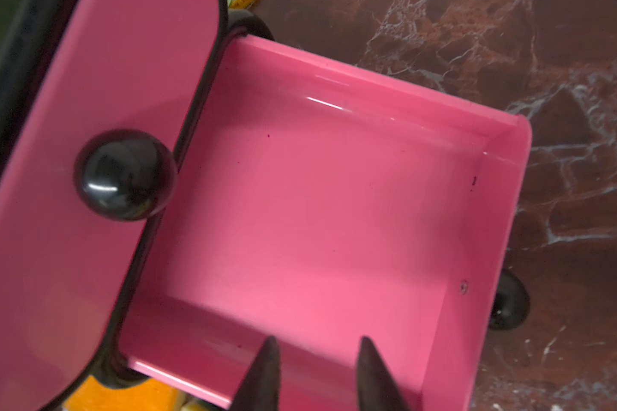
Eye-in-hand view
Distance of the round black knob at x=126, y=167 from the gripper fingertips?
1. 3 cm 2. 5 cm 3. 8 cm
3. 8 cm
